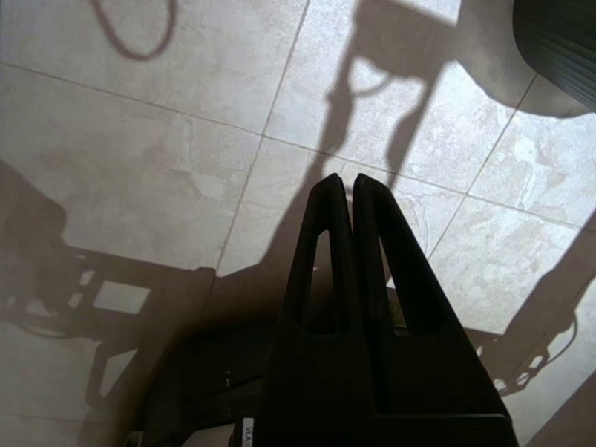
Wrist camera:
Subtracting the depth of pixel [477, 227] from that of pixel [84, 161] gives -12.4 cm.
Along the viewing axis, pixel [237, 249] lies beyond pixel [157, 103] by 12.6 cm.
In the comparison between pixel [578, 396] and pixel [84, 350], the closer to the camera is pixel [84, 350].
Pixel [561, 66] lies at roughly 48.9 cm from the camera.
